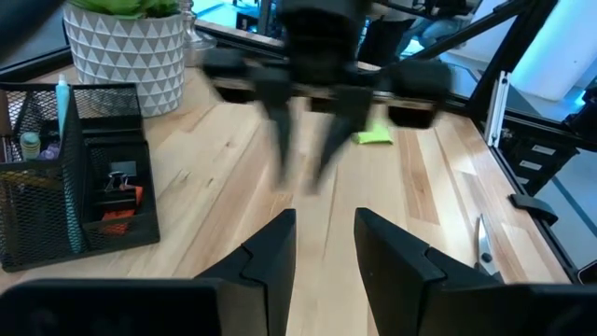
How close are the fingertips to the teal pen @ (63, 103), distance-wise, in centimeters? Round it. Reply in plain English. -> The distance from the fingertips to the teal pen @ (63, 103) is 24 centimeters.
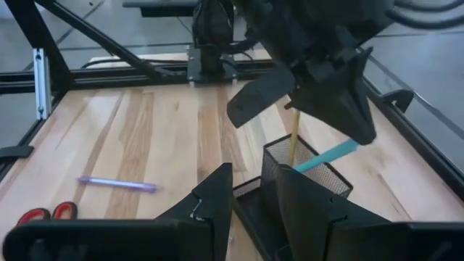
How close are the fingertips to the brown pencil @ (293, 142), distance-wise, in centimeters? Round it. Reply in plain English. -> The distance from the fingertips to the brown pencil @ (293, 142) is 22 centimeters.
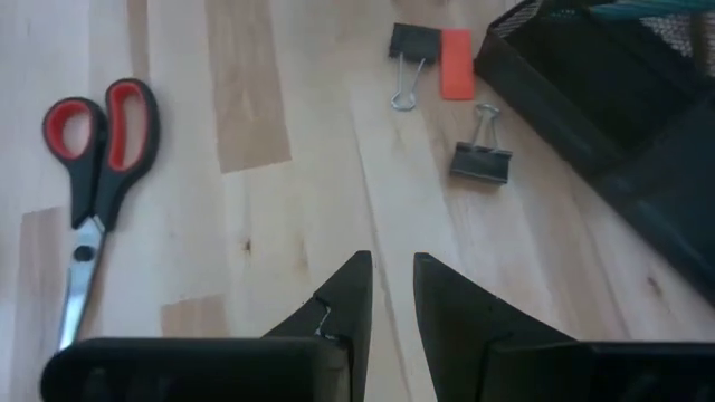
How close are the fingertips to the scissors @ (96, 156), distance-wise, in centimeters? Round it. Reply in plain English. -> The distance from the fingertips to the scissors @ (96, 156) is 22 centimeters.
